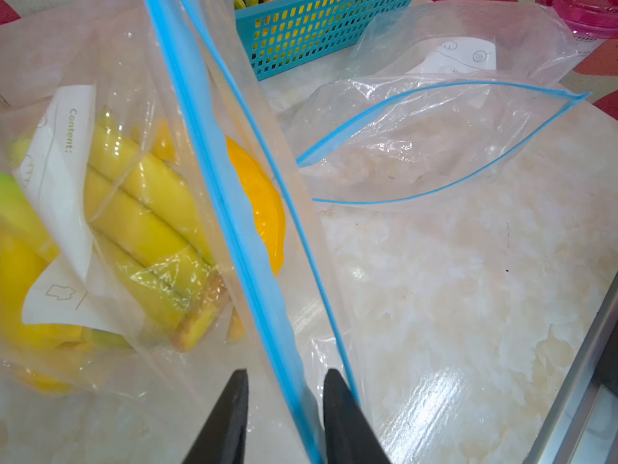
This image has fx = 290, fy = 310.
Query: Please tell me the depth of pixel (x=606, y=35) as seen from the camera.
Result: roughly 34cm
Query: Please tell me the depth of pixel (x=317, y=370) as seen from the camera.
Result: roughly 24cm
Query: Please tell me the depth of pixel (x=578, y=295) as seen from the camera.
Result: roughly 31cm
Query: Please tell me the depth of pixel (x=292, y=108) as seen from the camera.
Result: roughly 36cm
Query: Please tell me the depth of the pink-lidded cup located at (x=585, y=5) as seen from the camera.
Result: roughly 33cm
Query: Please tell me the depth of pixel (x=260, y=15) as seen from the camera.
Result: roughly 26cm
